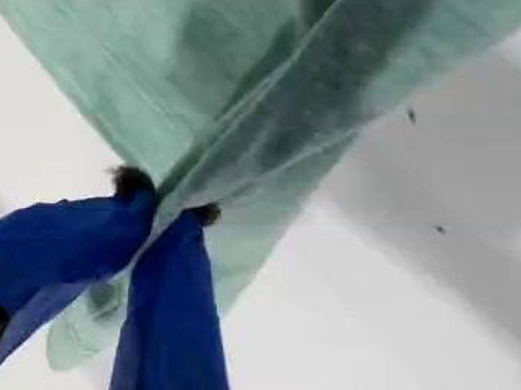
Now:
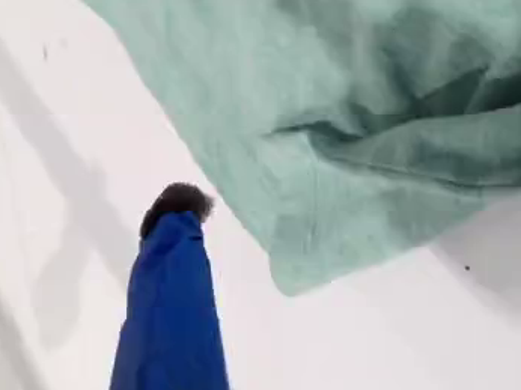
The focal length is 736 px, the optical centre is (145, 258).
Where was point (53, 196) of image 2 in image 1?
out of view
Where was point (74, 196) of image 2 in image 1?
out of view
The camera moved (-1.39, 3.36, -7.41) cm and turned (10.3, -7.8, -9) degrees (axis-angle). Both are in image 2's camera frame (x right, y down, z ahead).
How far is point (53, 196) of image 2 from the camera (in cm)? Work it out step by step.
In image 1: out of view, so can't triangulate
Estimated depth ≈ 43.3 cm
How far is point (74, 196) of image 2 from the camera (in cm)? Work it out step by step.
In image 1: out of view, so can't triangulate
Estimated depth ≈ 41.3 cm
